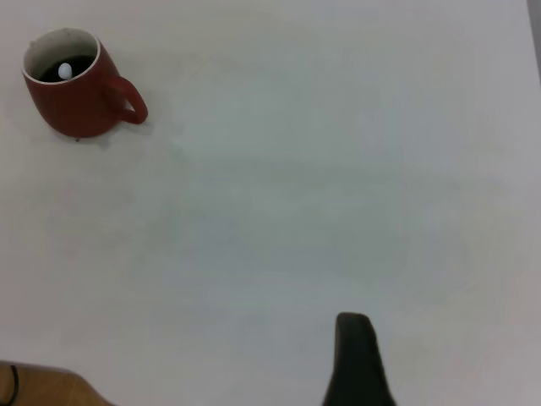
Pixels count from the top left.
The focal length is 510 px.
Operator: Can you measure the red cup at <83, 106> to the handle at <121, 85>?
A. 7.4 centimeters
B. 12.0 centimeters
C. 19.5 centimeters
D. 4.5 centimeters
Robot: D
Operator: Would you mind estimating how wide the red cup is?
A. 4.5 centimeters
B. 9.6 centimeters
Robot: B
